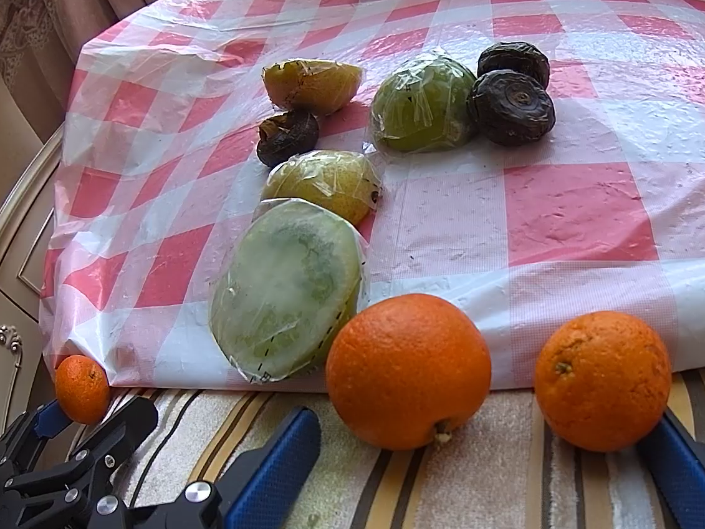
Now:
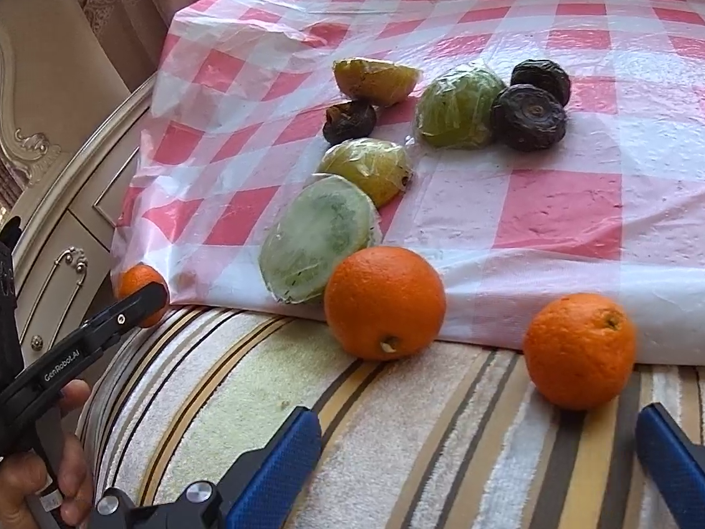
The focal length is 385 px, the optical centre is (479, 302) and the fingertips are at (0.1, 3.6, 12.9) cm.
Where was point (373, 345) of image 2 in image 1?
[422, 438]
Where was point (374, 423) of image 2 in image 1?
[450, 521]
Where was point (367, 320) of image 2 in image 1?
[410, 413]
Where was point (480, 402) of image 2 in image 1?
[565, 461]
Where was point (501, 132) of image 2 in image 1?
[484, 126]
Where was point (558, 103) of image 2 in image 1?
[542, 89]
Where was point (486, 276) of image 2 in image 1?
[515, 302]
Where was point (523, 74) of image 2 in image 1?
[497, 59]
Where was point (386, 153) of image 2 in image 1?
[347, 165]
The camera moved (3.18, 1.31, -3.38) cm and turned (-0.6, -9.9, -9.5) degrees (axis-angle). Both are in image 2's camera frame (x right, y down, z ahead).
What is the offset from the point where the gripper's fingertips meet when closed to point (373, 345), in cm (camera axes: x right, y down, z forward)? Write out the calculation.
In image 1: (422, 438)
Lens distortion: small
With the camera's turn undone = (422, 438) rotated by (0.6, 9.9, 9.5) degrees = (468, 426)
Parallax in x = 468 − 373 = 95 px
Pixels from centre = 468 − 479 = -11 px
Depth = (focal length × move right − pixels from centre × move ahead) ÷ parallax = (385 × 3.18 − (-11) × (-3.38)) ÷ 95 = (1224.3 − 37.18) ÷ 95 = 1187.12 ÷ 95 = 12.5 cm
Right of the camera = (x − centre x) × depth ÷ focal length = (373 − 479) × 12.5 ÷ 385 = -3.4 cm
Down from the camera = (y − centre y) × depth ÷ focal length = (345 − 302) × 12.5 ÷ 385 = 1.4 cm
From the fingertips = (right, down, depth) − fingertips = (-3.4, 1.4, 12.5) − (0.1, 3.6, 12.9) = (-3.5, -2.2, -0.4) cm
Between the fingers? no
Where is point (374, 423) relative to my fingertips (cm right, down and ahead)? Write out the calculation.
In image 1: (450, 521)
Lens distortion: noticeable, but triangulation still works here
With the camera's turn undone = (450, 521) rotated by (0.6, 9.9, 9.5) degrees = (481, 512)
Parallax in x = 481 − 374 = 107 px
Pixels from centre = 481 − 479 = 2 px
Depth = (focal length × move right − pixels from centre × move ahead) ÷ parallax = (385 × 3.18 − 2 × (-3.38)) ÷ 107 = (1224.3 − (-6.76)) ÷ 107 = 1231.06 ÷ 107 = 11.5 cm
Right of the camera ≈ -3.3 cm
Down from the camera ≈ 3.8 cm
From the fingertips = (right, down, depth) − fingertips = (-3.3, 3.8, 11.5) − (0.1, 3.6, 12.9) = (-3.4, 0.2, -1.4) cm
Between the fingers? maybe
